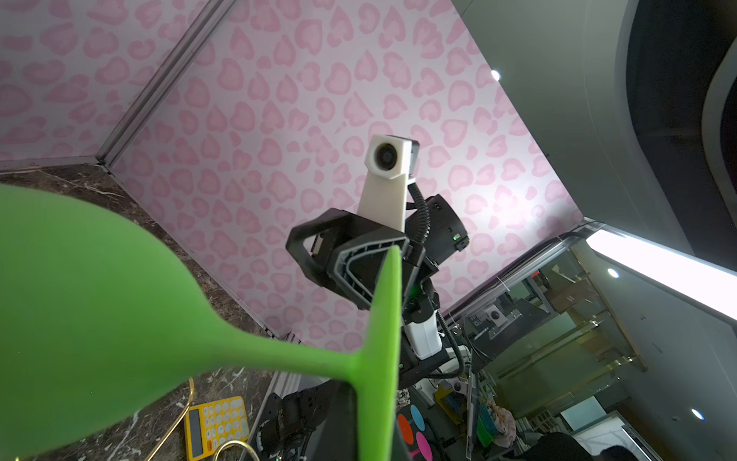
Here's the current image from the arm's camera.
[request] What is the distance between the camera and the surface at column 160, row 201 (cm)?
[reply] about 76.2 centimeters
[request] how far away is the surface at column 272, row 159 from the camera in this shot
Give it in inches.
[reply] about 28.8 inches
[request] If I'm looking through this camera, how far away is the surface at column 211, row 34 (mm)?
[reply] about 637 millimeters
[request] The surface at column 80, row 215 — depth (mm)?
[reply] about 78 millimeters
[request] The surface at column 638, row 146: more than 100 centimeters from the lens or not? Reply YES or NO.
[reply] YES
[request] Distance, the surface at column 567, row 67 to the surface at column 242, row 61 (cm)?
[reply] about 233.3 centimeters
